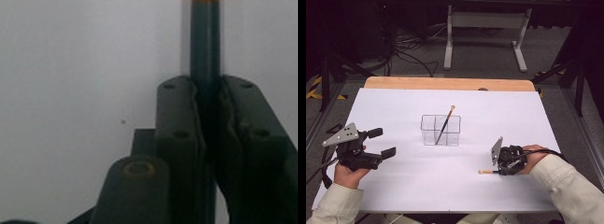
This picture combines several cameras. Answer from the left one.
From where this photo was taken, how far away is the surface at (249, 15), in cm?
10.2 centimetres
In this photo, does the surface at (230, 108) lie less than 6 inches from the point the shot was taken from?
yes
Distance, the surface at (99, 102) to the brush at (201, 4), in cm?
4.0 centimetres
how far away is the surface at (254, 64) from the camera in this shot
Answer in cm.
10.6 centimetres
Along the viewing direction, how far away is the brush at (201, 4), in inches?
3.8 inches
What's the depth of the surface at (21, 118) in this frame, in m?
0.113 metres
